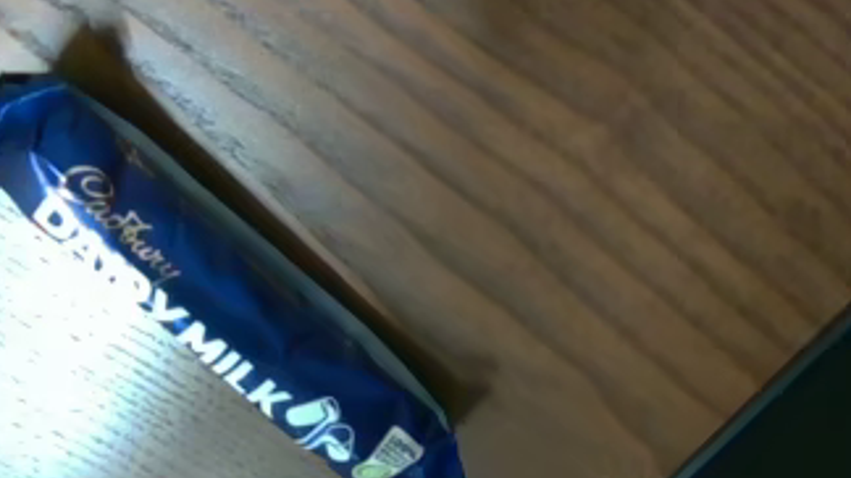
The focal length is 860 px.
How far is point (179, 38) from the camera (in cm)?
19.6
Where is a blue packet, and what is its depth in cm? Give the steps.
Pixel: (158, 240)
Edges: (179, 340), (263, 243)
Span in the image = √((263 − 179)² + (340 − 243)²) = 128 px
Physical span ≈ 3.1 cm
Distance from the camera = focal length × physical span ÷ span in the image = 860 × 3.1 ÷ 128 = 20.8 cm
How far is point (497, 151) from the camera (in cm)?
20.3
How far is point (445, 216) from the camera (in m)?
0.211
